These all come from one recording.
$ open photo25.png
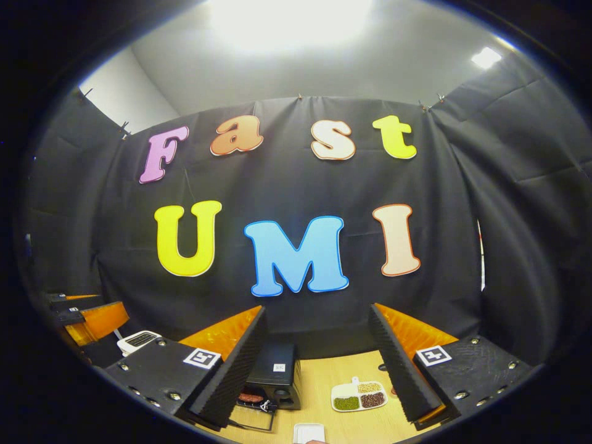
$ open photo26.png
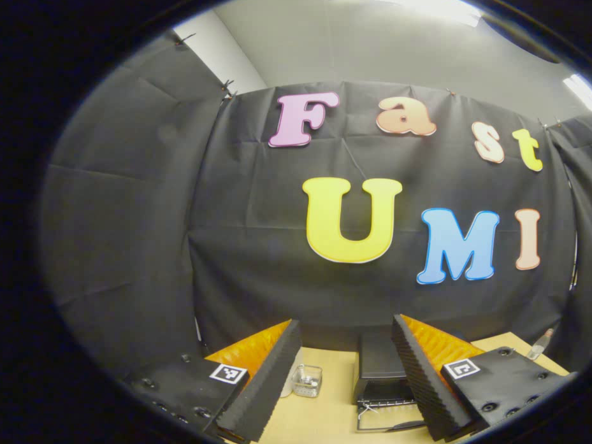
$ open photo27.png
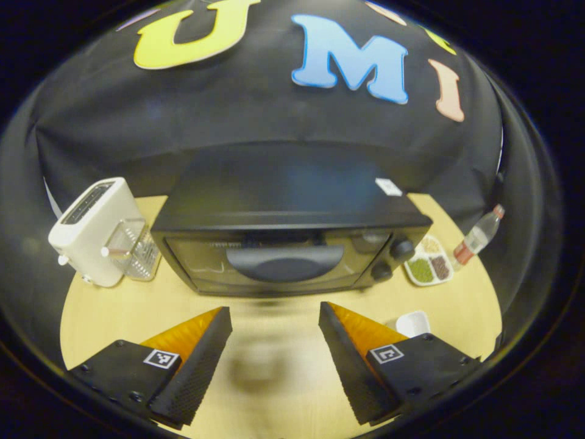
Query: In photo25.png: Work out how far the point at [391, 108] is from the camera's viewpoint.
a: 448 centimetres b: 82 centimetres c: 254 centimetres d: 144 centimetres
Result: b
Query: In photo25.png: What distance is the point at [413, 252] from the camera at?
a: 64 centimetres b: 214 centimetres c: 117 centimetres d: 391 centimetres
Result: a
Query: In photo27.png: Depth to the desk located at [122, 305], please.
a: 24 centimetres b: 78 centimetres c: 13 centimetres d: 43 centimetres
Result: a
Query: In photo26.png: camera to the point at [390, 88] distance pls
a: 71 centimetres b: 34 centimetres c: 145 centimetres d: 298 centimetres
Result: a
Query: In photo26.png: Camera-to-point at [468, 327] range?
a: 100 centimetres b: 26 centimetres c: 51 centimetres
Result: c
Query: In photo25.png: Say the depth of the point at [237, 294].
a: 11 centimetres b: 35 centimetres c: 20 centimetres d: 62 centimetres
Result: d
